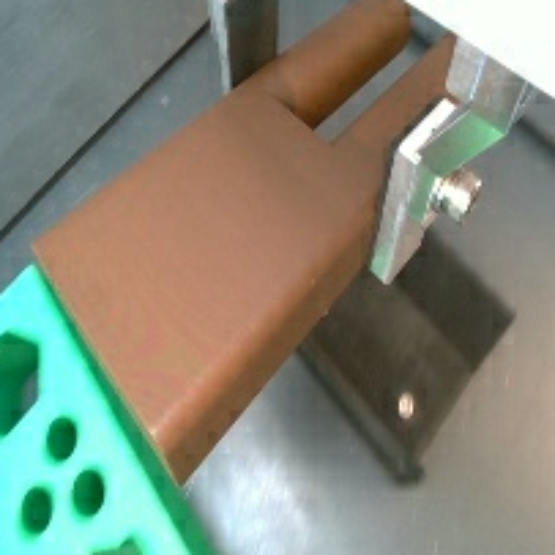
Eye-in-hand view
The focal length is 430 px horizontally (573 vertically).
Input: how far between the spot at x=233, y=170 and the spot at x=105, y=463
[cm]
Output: About 18.8 centimeters apart.
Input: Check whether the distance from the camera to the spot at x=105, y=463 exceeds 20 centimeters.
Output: Yes.
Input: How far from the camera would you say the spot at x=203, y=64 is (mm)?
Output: Its depth is about 394 millimeters.
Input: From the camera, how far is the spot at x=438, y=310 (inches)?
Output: Around 11.4 inches.
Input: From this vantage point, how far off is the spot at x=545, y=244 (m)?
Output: Its depth is about 0.307 meters.
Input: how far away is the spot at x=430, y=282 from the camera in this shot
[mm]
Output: The spot at x=430, y=282 sits about 289 millimeters away.
